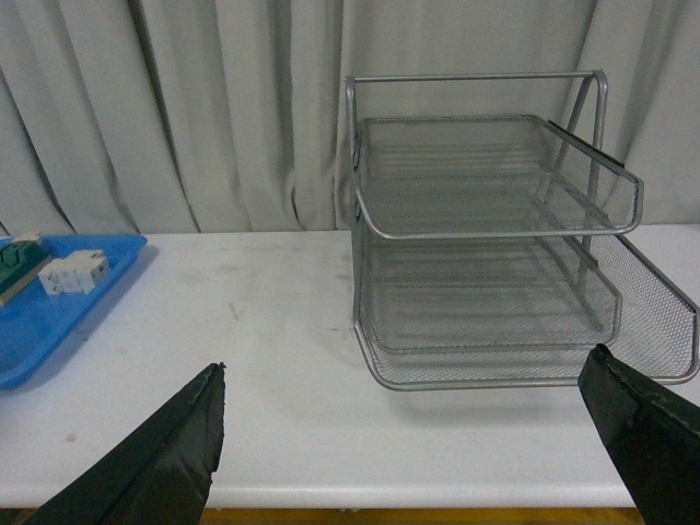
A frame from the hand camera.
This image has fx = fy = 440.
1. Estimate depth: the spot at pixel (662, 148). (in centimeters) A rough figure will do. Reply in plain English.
In this image, the depth of the spot at pixel (662, 148) is roughly 65 cm.
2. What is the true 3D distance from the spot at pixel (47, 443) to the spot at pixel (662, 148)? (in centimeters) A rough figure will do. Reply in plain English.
Straight-line distance, the spot at pixel (47, 443) to the spot at pixel (662, 148): 86 cm.
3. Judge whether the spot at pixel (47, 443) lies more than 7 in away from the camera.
yes
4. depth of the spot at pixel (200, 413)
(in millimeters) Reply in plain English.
The spot at pixel (200, 413) lies at roughly 85 mm from the camera.
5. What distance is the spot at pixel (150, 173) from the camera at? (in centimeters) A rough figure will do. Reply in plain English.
The spot at pixel (150, 173) sits 69 cm from the camera.
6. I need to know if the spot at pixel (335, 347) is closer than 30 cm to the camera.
no
